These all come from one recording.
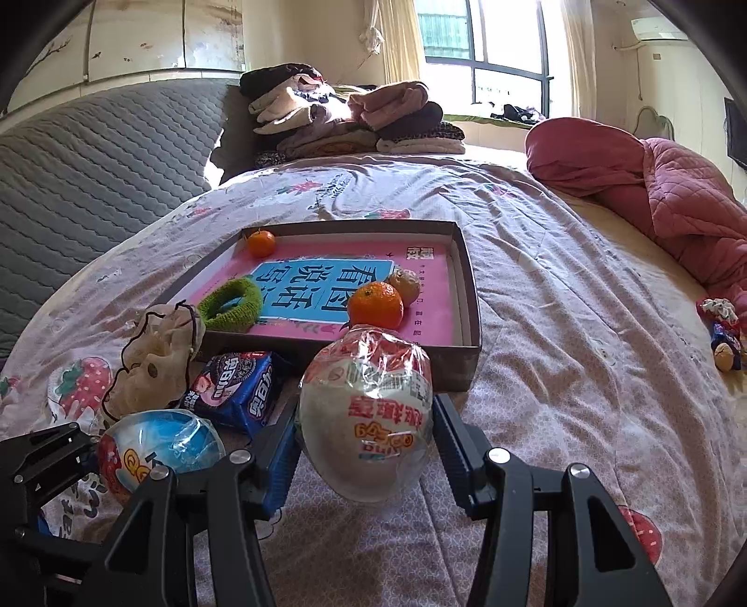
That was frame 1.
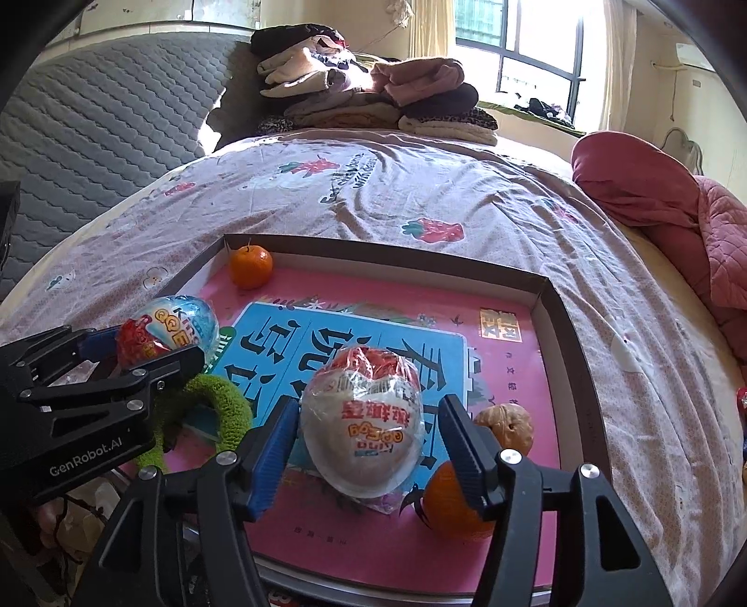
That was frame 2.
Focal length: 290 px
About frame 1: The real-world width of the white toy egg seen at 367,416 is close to 4.7 centimetres.
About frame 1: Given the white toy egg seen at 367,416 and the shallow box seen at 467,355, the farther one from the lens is the shallow box.
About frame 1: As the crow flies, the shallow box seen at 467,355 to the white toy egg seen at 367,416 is 9.3 centimetres.
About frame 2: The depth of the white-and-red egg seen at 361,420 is 9.6 centimetres.
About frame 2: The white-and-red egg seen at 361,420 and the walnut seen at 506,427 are 7.0 centimetres apart.
